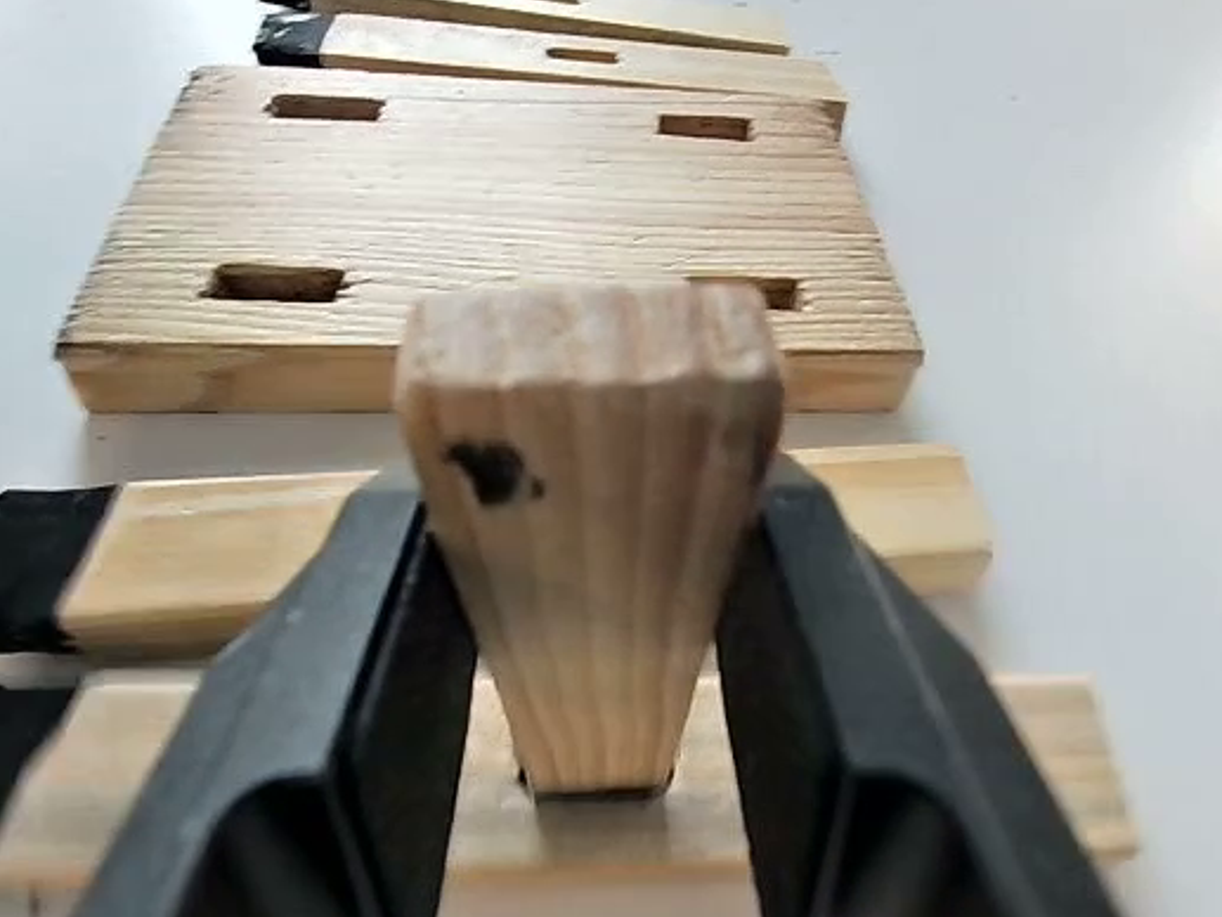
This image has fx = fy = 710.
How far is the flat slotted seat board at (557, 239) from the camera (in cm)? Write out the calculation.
Physical span ≈ 21.1 cm
Edges: (105, 239), (880, 239)
Apparent span = 880 - 105 = 775 px
Distance = focal length · physical span / apparent span = 710 · 21.1 / 775 = 19.3 cm
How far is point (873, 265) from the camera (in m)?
0.201
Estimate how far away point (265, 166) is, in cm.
20.7
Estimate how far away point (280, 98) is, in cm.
22.8
